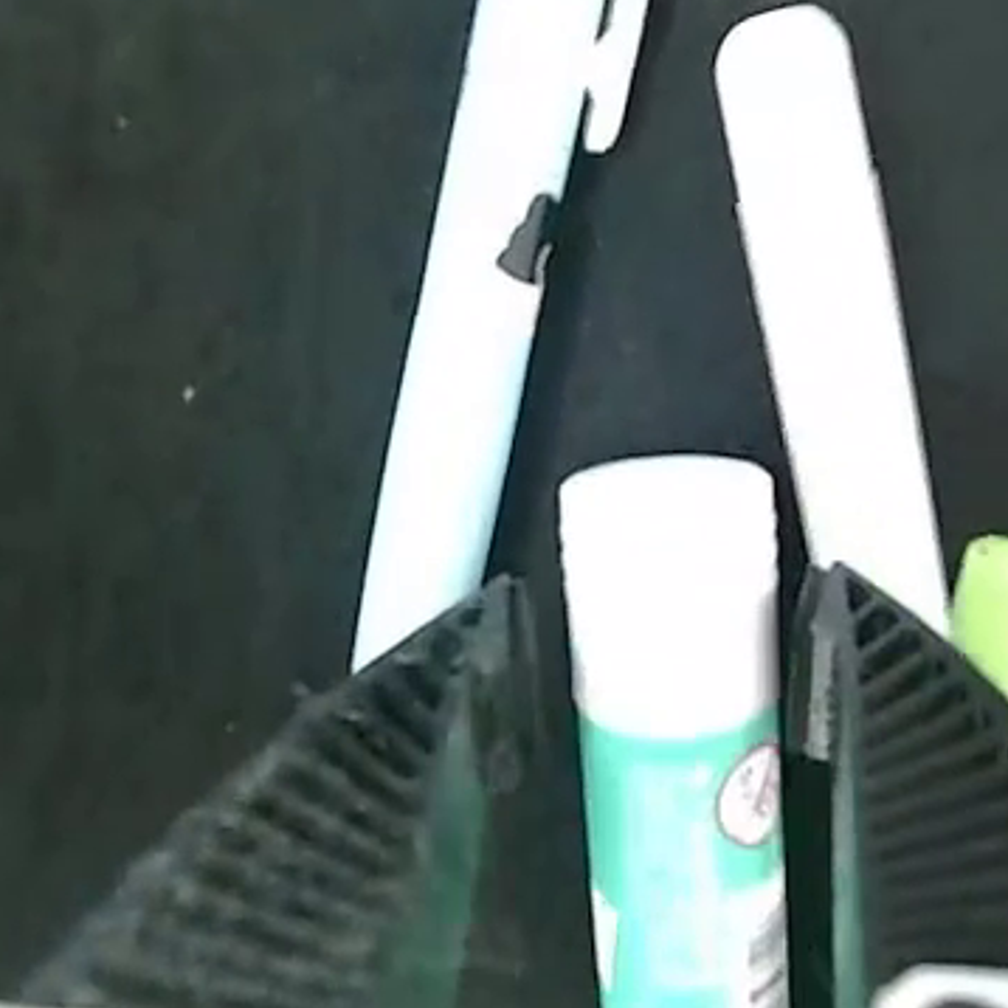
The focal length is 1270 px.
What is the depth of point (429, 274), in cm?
12.6
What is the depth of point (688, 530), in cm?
11.5
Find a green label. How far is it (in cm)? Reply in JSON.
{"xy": [685, 812], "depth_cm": 12.1}
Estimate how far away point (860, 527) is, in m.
0.131
